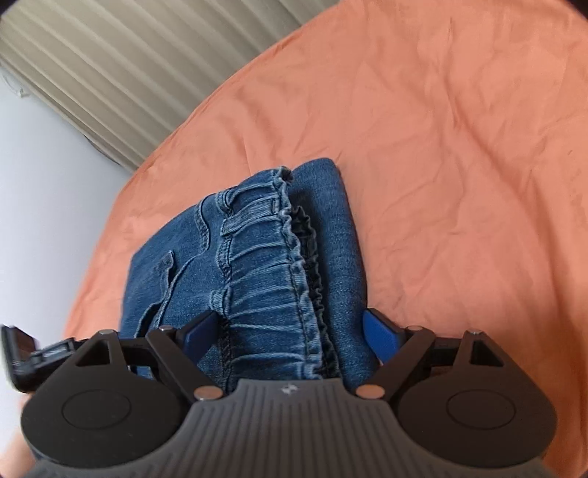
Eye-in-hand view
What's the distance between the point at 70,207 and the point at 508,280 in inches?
62.8 inches
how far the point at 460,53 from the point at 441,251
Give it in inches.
8.2 inches
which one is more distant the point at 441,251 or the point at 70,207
the point at 70,207
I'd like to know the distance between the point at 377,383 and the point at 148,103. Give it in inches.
59.1 inches
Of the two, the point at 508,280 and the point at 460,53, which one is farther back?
the point at 460,53
